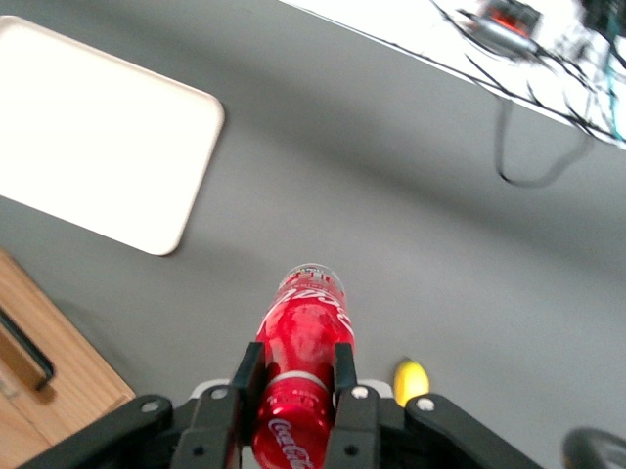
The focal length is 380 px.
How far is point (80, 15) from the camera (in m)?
0.578
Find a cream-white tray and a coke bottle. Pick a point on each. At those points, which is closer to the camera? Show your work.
Cream-white tray: at (93, 133), depth ≈ 59.2 cm
Coke bottle: at (302, 362), depth ≈ 14.2 cm
Comparison: 14.2 < 59.2
Answer: coke bottle
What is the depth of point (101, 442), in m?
0.090
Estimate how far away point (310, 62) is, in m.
0.581
